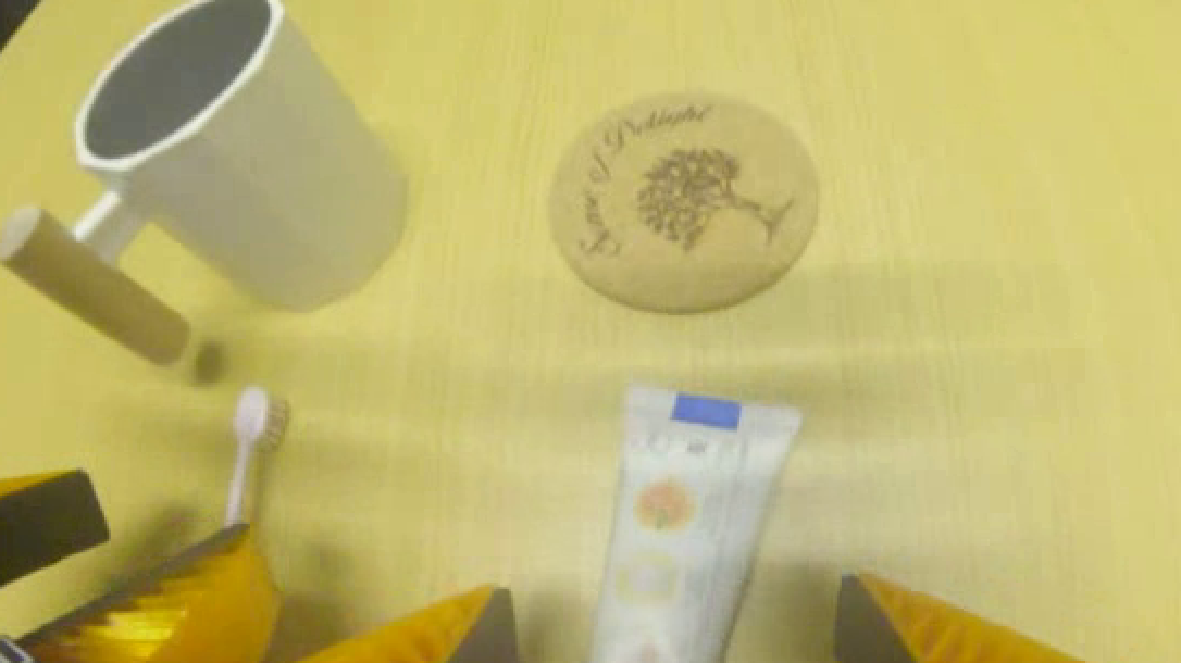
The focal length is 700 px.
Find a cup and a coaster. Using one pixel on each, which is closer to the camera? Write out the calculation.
Cup: pixel (227, 144), depth ≈ 15.6 cm
Coaster: pixel (681, 188), depth ≈ 24.7 cm
Comparison: 15.6 < 24.7
Closer: cup
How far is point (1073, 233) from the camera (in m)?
0.229
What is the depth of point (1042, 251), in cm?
22.7
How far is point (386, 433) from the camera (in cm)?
21.8
